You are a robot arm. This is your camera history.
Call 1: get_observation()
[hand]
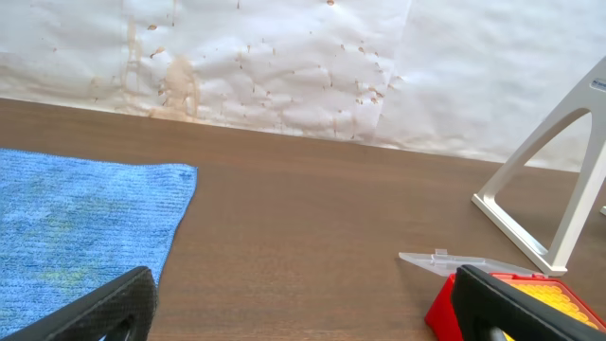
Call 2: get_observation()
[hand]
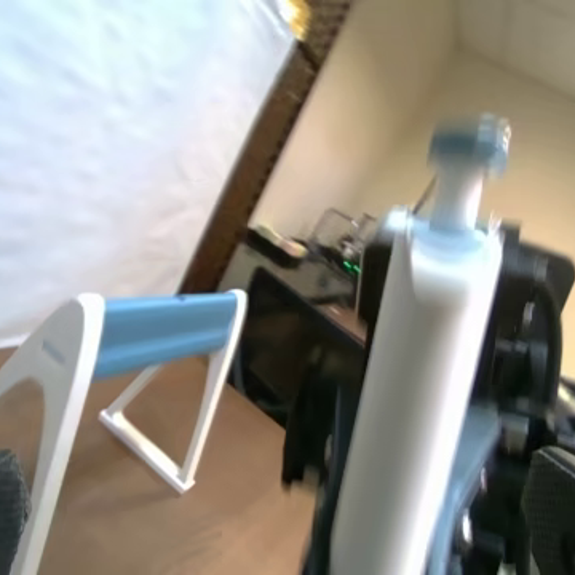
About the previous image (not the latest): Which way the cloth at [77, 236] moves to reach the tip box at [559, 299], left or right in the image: right.
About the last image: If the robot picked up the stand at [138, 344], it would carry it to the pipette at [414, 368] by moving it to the right in the frame.
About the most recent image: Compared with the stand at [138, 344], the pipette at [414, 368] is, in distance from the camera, closer.
